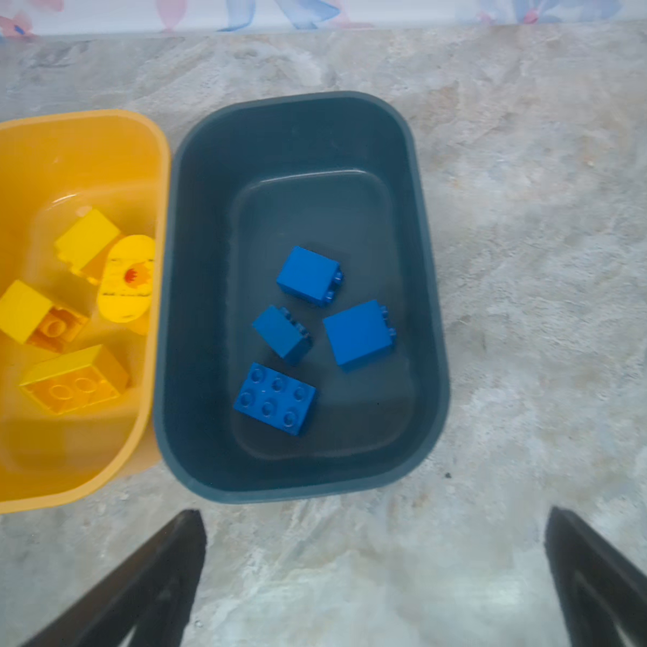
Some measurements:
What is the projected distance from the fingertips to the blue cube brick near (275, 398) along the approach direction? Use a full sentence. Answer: Only counting the approach direction, the blue cube brick near (275, 398) is forward of the fingertip plane by 135 millimeters.
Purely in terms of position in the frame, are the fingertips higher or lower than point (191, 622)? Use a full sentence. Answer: The fingertips are higher in the frame.
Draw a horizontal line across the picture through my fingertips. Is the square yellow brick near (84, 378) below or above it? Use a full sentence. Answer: The square yellow brick near (84, 378) appears above the fingertips in the picture.
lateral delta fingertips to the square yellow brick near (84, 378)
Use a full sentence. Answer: The sideways correction needed to align the end effector with the square yellow brick near (84, 378) is 190 millimeters to the left.
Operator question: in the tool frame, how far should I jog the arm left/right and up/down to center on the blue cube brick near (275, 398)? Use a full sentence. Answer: The alignment correction needed for the blue cube brick near (275, 398) in the gripper frame is 65 millimeters to the left and 64 millimeters down.
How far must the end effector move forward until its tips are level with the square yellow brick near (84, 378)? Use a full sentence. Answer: Looking down the gripper's axis, the fingertips are behind the square yellow brick near (84, 378) by 139 millimeters.
